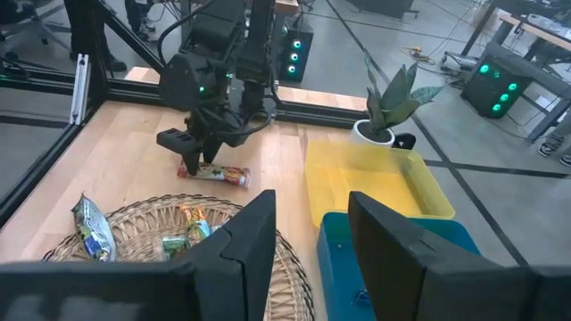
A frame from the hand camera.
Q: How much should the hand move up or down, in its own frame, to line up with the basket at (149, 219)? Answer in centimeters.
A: down: 19.8
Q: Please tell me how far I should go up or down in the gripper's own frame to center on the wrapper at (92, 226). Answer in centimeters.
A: down: 17.8
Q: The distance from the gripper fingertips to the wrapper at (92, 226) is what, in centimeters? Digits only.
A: 42.4
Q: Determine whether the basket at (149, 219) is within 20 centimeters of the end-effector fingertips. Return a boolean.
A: False
